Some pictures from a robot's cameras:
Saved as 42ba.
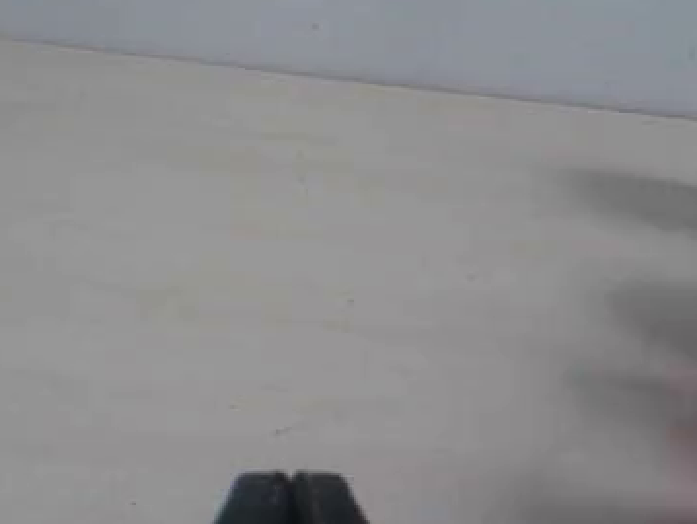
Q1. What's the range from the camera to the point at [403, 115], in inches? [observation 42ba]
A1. 24.8 in

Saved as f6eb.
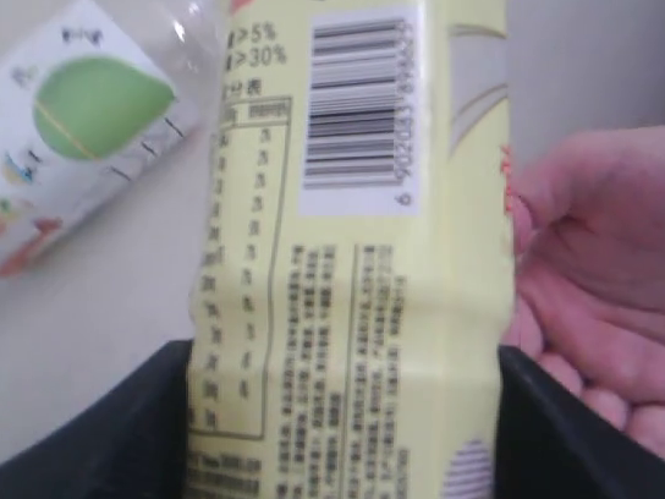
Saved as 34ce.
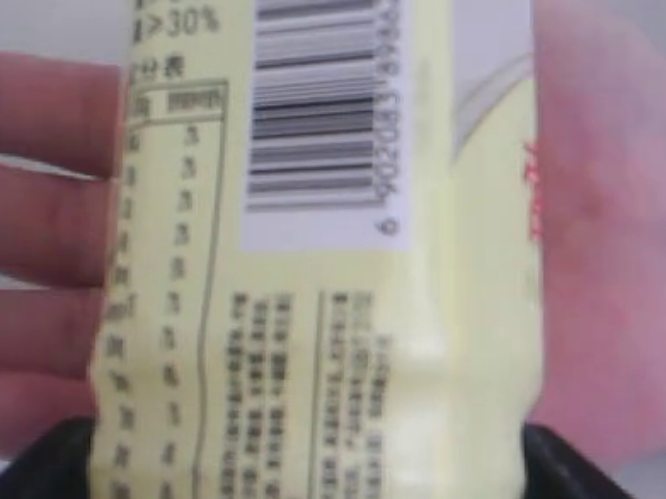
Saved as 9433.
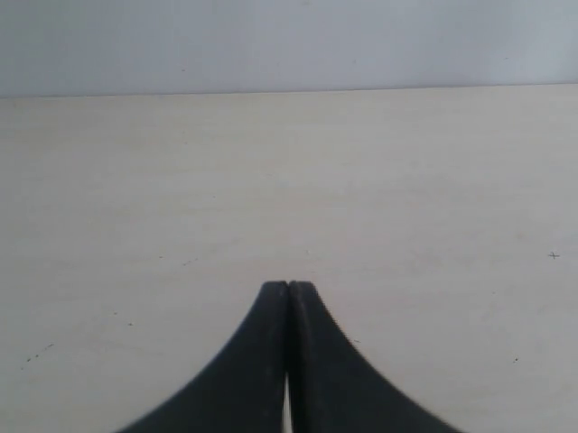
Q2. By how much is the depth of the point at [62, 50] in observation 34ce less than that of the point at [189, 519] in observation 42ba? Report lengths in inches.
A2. 4.6 in

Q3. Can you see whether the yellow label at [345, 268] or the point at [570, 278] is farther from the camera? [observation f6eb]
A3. the point at [570, 278]

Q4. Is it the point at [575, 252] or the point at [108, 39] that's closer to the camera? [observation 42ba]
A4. the point at [575, 252]

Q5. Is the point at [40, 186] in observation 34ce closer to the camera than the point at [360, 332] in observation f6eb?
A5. no

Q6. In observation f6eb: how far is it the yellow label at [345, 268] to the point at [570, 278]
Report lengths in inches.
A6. 5.2 in

